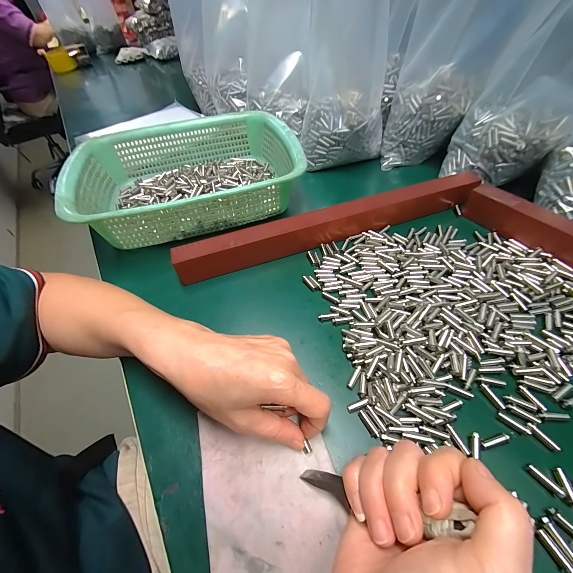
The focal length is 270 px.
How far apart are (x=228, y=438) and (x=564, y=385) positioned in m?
0.268

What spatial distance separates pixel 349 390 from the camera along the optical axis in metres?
0.228

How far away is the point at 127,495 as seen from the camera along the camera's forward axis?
1.022ft

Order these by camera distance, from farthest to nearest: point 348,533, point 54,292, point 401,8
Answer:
1. point 401,8
2. point 54,292
3. point 348,533

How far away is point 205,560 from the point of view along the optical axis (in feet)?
0.544

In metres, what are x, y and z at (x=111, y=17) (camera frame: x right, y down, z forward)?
(-0.725, -1.116, 1.114)

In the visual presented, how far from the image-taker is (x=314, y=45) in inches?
16.37

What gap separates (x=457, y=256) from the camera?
1.000ft

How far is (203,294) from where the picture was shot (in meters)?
0.303

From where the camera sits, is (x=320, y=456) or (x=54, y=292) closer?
(x=320, y=456)

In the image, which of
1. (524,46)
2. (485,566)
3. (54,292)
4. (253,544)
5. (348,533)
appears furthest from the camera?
(524,46)

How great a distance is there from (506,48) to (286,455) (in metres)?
0.514

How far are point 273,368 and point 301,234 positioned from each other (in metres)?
0.186

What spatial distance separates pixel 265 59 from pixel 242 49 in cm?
9.7

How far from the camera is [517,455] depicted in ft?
0.634

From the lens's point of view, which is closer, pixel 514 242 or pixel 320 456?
pixel 320 456

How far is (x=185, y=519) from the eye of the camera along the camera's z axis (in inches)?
7.05

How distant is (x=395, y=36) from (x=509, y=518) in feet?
1.916

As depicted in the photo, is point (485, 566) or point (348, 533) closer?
point (485, 566)

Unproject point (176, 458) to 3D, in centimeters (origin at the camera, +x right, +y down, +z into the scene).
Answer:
(-8.3, 13.0, 20.3)

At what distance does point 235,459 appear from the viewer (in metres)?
0.198

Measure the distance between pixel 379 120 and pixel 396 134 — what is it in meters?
0.036

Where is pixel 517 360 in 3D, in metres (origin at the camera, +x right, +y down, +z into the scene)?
(0.196, 0.063, 0.228)
